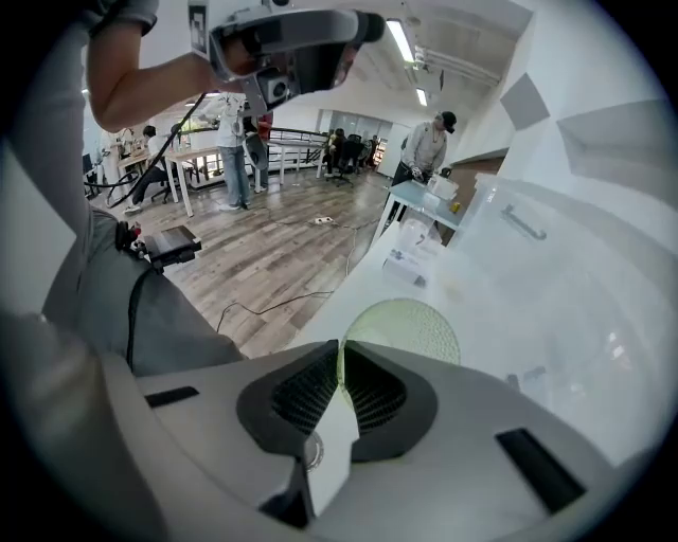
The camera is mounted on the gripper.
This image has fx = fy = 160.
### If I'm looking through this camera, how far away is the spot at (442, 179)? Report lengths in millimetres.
about 1321 mm

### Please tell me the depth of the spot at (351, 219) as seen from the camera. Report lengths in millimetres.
about 2142 mm

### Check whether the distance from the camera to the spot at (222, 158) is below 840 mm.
no

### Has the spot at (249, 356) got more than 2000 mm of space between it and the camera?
no

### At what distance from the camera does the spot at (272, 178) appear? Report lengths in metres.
about 2.831 m

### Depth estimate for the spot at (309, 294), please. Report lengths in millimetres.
about 1136 mm

